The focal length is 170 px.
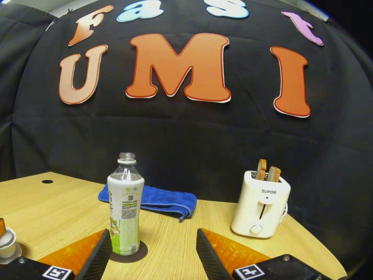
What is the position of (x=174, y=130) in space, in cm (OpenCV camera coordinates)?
(-3.6, -3.7, 53.3)

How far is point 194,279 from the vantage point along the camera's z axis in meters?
0.188

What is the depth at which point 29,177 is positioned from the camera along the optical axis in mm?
479

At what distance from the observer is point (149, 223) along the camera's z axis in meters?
0.368

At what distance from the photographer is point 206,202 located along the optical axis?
0.549 m

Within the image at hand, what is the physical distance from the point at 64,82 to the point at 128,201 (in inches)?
27.45

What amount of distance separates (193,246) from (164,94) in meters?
0.491

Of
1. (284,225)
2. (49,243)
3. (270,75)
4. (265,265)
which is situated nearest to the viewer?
(265,265)

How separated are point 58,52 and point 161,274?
106.0cm

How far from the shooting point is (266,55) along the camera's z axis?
46.7 cm

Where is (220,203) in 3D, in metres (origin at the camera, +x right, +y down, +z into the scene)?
(0.130, 0.250, 0.559)

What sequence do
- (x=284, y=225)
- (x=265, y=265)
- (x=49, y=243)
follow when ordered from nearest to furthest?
1. (x=265, y=265)
2. (x=49, y=243)
3. (x=284, y=225)

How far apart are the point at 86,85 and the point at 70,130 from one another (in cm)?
22.4

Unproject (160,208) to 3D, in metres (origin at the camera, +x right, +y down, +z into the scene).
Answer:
(-0.069, 0.218, 0.435)

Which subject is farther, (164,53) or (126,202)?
(164,53)

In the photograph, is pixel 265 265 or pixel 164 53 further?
pixel 164 53

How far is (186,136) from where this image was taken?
1.738 ft

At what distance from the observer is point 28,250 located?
0.430 ft

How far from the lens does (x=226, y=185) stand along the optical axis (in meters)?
0.539

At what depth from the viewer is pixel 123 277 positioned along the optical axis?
0.536 ft

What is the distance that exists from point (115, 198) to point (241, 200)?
0.296 m

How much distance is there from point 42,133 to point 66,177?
10.85 inches
